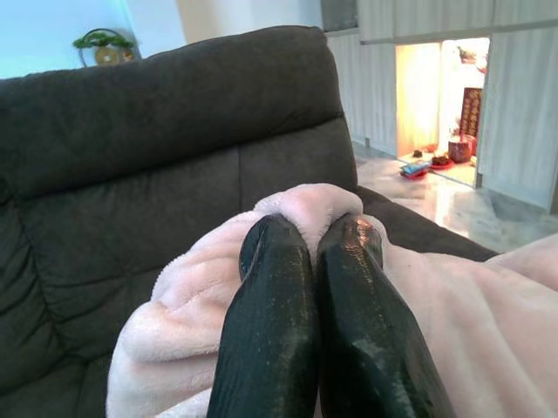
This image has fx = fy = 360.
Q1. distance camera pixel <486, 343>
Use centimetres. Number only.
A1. 10.2

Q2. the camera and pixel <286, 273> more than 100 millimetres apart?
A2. No.

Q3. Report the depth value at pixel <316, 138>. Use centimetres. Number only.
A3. 79.3

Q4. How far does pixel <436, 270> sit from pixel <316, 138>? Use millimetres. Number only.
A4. 699

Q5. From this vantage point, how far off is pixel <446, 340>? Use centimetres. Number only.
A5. 10.0

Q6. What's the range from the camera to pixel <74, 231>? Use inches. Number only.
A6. 25.9

